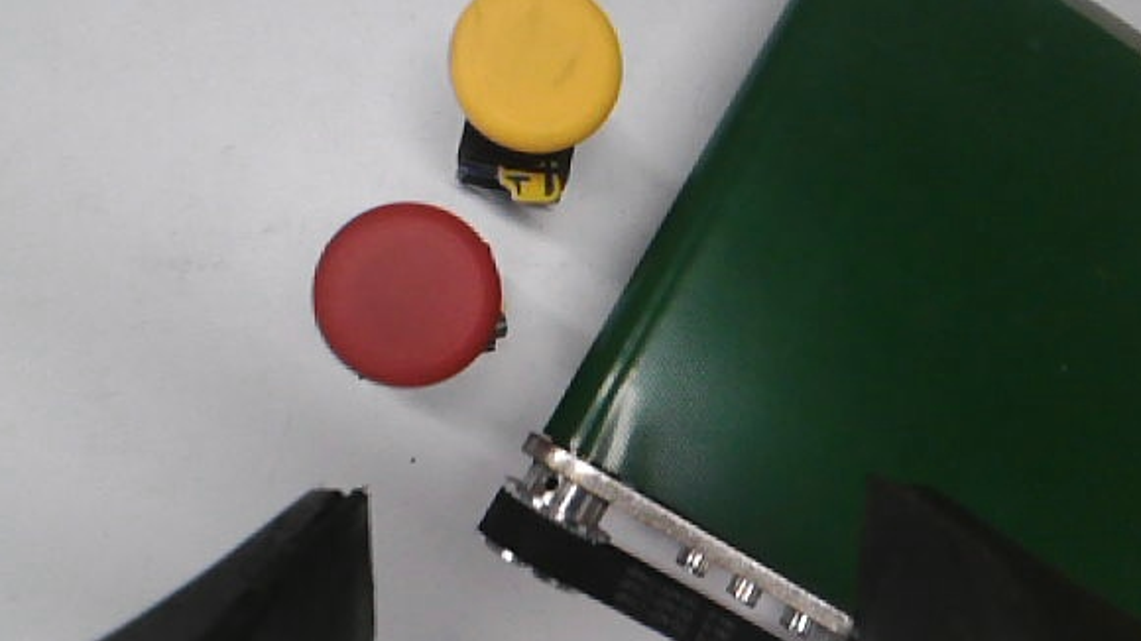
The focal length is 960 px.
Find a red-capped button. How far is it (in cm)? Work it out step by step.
Pixel: (406, 290)
Edge pixels: (313, 293), (500, 293)
Span in the image = 500 − 313 = 187 px
Physical span ≈ 3.8 cm
Distance from the camera = focal length × physical span ÷ span in the image = 960 × 3.8 ÷ 187 = 19.5 cm
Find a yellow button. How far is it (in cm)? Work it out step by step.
Pixel: (538, 58)
Edge pixels: (451, 64), (620, 64)
Span in the image = 620 − 451 = 169 px
Physical span ≈ 3.7 cm
Distance from the camera = focal length × physical span ÷ span in the image = 960 × 3.7 ÷ 169 = 21.0 cm
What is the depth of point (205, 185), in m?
0.268
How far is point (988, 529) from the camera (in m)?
0.102
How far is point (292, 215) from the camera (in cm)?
27.2
